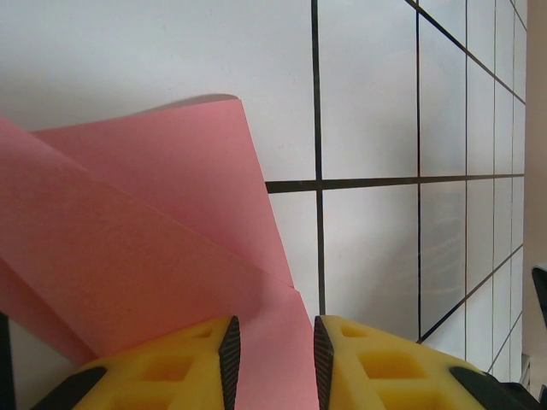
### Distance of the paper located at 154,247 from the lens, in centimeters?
8.1 cm.

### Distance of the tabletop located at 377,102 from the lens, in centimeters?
16.2 cm.

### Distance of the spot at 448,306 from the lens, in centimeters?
24.8 cm.

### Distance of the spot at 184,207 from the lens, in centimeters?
8.7 cm.

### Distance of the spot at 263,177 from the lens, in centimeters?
10.9 cm.

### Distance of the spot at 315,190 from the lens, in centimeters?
12.9 cm.

